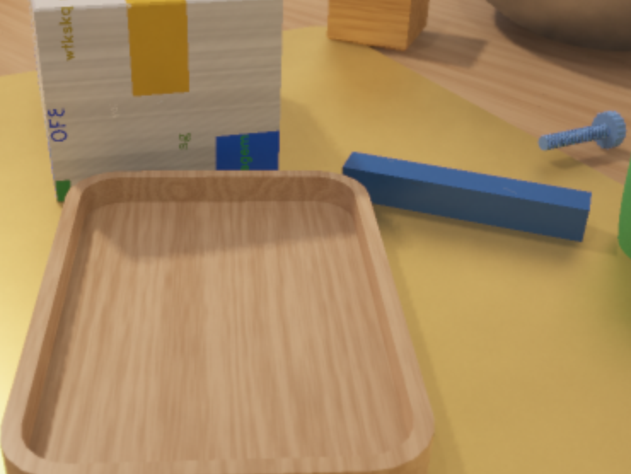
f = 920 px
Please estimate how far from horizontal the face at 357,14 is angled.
roughly 90°

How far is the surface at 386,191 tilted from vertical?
roughly 0°

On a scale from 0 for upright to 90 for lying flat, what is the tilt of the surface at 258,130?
roughly 0°

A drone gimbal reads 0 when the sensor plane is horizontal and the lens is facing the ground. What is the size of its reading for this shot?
roughly 59°

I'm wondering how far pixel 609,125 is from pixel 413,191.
roughly 98 mm

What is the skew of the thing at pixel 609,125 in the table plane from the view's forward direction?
roughly 61°

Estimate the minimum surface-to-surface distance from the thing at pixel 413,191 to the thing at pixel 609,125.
roughly 42 mm

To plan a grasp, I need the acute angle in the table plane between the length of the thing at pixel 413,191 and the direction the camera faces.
roughly 74°

